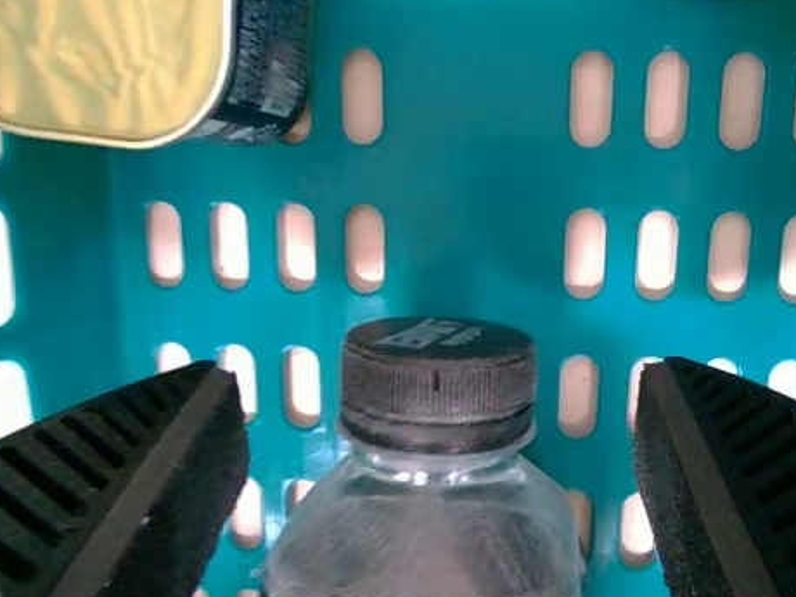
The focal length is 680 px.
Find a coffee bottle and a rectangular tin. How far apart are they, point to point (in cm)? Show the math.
Coffee bottle: at (428, 578), depth ~ 11.9 cm
Rectangular tin: at (80, 19), depth ~ 11.8 cm
Offset across the image ~ 11.6 cm
Depth offset = 11.9 - 11.8 = 0.1 cm
Total distance = sqrt(offset across the image**2 + depth offset**2) = sqrt(11.6**2 + 0.1**2) = 11.6 cm
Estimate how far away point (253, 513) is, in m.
0.19
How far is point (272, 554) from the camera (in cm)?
13.3
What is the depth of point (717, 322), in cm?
17.2
